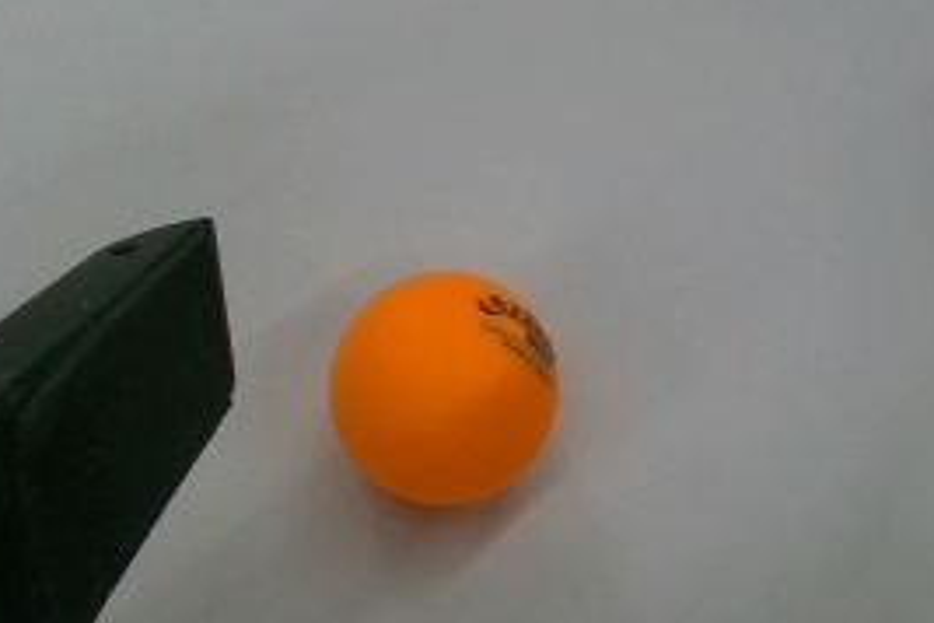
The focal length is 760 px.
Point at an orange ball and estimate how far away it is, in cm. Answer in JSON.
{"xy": [446, 365], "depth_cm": 12.1}
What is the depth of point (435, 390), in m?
0.12
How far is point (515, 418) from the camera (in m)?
0.12
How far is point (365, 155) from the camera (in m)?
0.18
